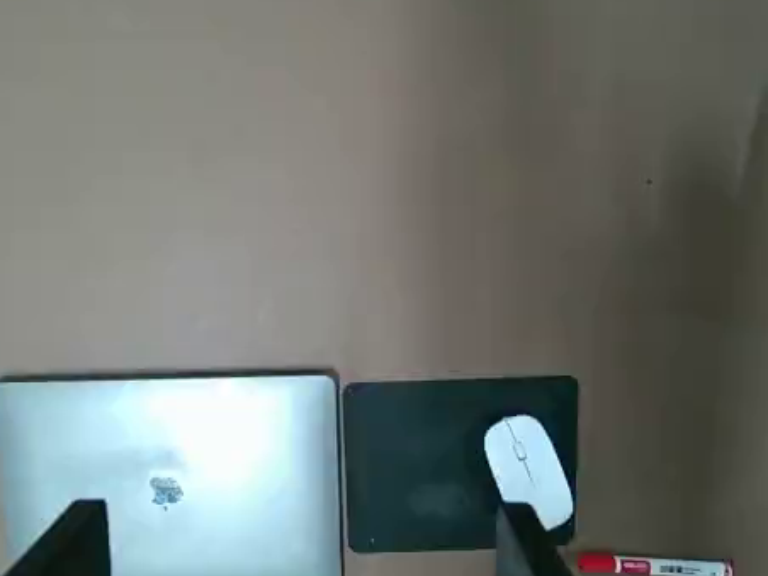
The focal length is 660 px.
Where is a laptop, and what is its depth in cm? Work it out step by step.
Location: (213, 469)
Opposite edges: (1, 489), (338, 485)
Size in pixels = sqrt((338 - 1)**2 + (489 - 485)**2) = 337 px
Real size ~ 30.4 cm
Distance from the camera = focal length * real size / size in pixels = 660 * 30.4 / 337 = 59.5 cm
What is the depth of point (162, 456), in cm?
58.5
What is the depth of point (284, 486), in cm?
59.1
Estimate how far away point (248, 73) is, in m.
0.542
